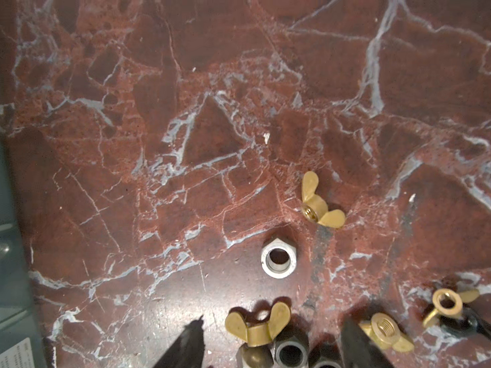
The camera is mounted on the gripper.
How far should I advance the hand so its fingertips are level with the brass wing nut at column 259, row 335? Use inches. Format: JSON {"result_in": 1.6}
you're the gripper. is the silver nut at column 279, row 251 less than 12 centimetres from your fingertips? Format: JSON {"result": true}
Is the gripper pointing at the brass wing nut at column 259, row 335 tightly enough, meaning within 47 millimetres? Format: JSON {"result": false}
